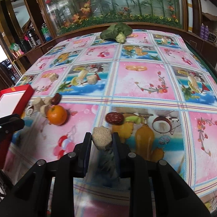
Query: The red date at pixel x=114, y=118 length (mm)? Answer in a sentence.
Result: The longest measurement of the red date at pixel x=114, y=118 is around 28 millimeters.
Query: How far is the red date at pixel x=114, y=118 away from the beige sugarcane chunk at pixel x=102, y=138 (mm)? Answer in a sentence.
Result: The actual distance between the red date at pixel x=114, y=118 and the beige sugarcane chunk at pixel x=102, y=138 is close to 45 millimeters.
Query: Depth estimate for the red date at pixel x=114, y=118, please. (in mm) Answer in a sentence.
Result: The z-distance from the camera to the red date at pixel x=114, y=118 is 146 millimeters.
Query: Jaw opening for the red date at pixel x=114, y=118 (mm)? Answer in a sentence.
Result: For the red date at pixel x=114, y=118, the width is 18 millimeters.
